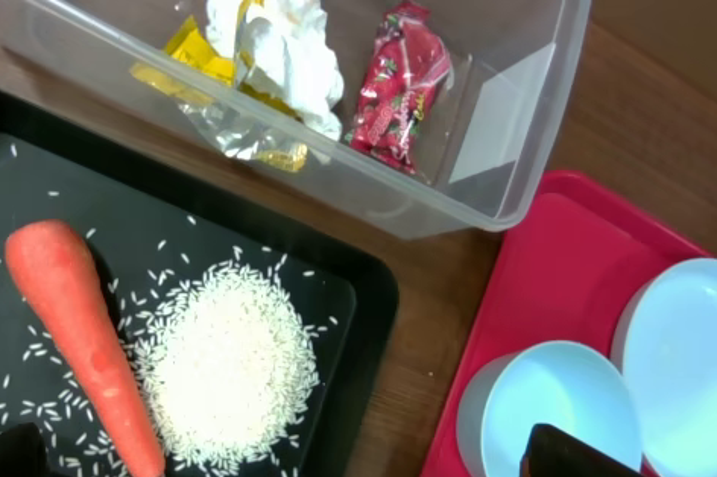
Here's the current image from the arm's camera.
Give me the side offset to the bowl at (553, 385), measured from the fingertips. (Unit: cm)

That's 18.7 centimeters right.

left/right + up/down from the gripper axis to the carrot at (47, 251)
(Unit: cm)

To center the carrot at (47, 251) on the tool axis, the gripper moves 12.0 centimeters left and 2.5 centimeters down.

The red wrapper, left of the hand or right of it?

From what I can see, right.

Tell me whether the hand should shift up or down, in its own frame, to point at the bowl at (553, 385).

To aim directly at the bowl at (553, 385), the end effector must shift, in its own frame, down.

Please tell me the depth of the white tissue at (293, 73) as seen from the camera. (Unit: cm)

Maybe 28.6 centimeters.

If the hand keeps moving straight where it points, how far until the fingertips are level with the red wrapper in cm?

The red wrapper is 27.5 centimeters ahead.

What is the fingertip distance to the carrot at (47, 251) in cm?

My estimate: 19.6 centimeters.

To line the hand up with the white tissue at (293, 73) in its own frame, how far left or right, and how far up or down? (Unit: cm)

The gripper should go 0.3 centimeters right and 5.2 centimeters up.

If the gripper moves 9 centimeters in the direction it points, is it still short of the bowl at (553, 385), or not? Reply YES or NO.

YES

